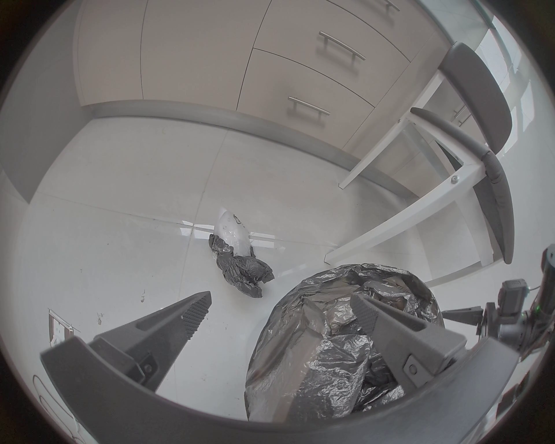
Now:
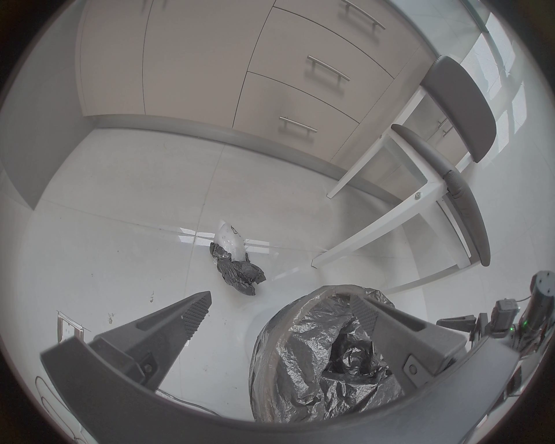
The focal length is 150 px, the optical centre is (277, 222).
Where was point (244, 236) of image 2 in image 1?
[249, 229]
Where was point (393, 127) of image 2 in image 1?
[412, 110]
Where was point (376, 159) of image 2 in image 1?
[391, 148]
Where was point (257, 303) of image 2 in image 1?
[262, 306]
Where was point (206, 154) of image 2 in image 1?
[208, 139]
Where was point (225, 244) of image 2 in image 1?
[226, 235]
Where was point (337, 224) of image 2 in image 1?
[350, 217]
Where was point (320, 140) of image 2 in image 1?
[332, 125]
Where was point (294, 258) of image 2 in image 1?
[305, 253]
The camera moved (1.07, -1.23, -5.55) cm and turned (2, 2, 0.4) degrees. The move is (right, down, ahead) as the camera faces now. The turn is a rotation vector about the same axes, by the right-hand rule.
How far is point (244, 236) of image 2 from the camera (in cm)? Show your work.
Match in image 1: (249, 229)
Lens distortion: small
With the camera's turn undone = (249, 229) rotated by (-2, -2, -0.4) degrees = (244, 235)
Shift in y = 235 - 236 = -1 px, too small to triangulate
Depth: about 44.4 cm
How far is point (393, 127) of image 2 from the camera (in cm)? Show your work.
Match in image 1: (412, 110)
Lens distortion: too large to triangulate
Depth: about 34.2 cm
